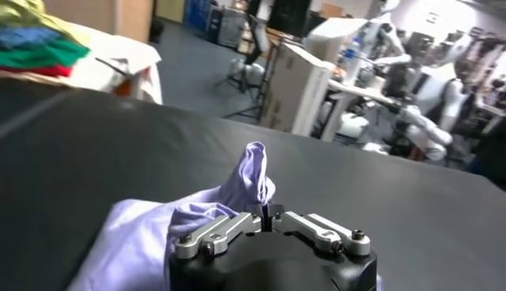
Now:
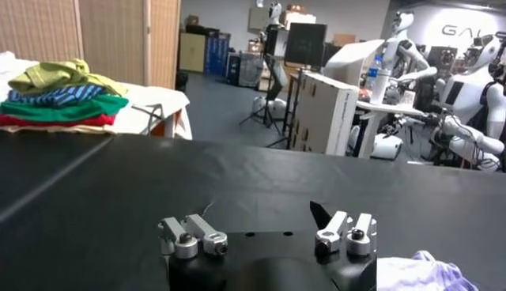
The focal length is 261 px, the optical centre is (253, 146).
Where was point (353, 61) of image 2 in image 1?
[334, 37]
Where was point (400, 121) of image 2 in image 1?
[368, 104]
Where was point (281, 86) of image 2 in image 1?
[260, 51]
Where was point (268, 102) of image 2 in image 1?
[246, 66]
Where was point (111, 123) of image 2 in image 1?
[68, 75]
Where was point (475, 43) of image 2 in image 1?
[448, 38]
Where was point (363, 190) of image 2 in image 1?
[313, 172]
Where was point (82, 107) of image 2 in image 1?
[34, 52]
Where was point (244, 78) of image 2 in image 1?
[224, 37]
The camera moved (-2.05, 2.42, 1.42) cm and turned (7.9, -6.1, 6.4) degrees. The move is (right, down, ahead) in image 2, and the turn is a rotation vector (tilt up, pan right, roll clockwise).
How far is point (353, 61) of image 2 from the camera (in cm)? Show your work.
Match in image 1: (334, 37)
Lens distortion: small
With the camera's turn undone = (334, 37) rotated by (-7.9, 6.1, -6.4) degrees = (350, 64)
Shift in x = 350 − 353 = -3 px, too small to triangulate
Estimated depth ≈ 242.8 cm
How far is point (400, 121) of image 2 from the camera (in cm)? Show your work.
Match in image 1: (368, 104)
Lens distortion: small
With the camera's turn undone = (368, 104) rotated by (-7.9, 6.1, -6.4) degrees = (397, 124)
Shift in x = 397 − 400 = -3 px, too small to triangulate
Estimated depth ≈ 218.3 cm
